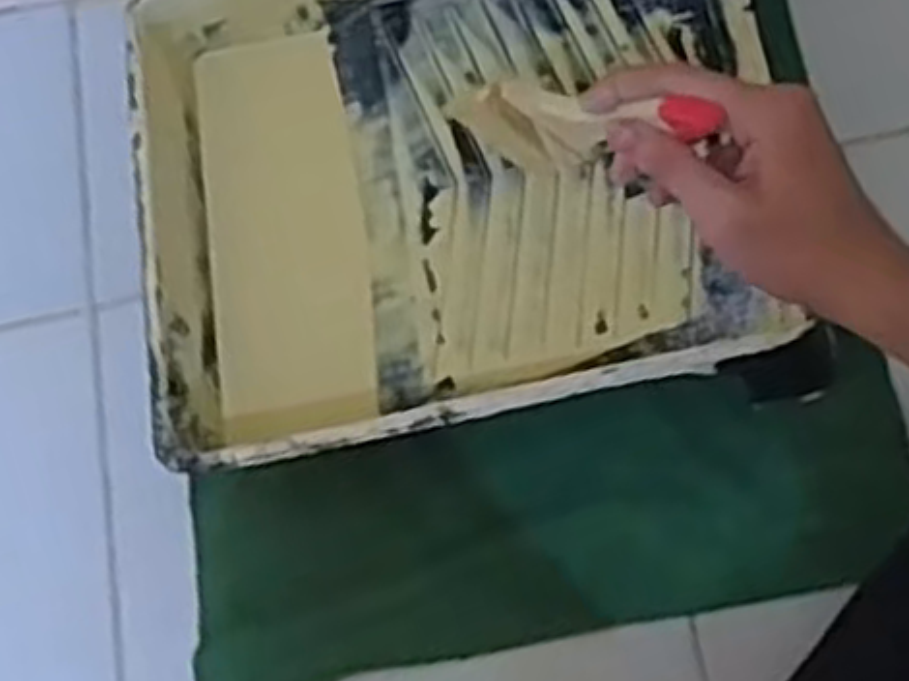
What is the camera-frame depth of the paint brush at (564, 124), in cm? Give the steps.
Edge pixels: (446, 108), (717, 134)
Physical size parallel to the image plane ≈ 12.0 cm
Size in the image = √((717 − 446)² + (134 − 108)²) = 272 px
Focal length ≈ 1320 px
Depth = focal length × physical size / size in the image = 1320 × 12.0 / 272 = 58.2 cm
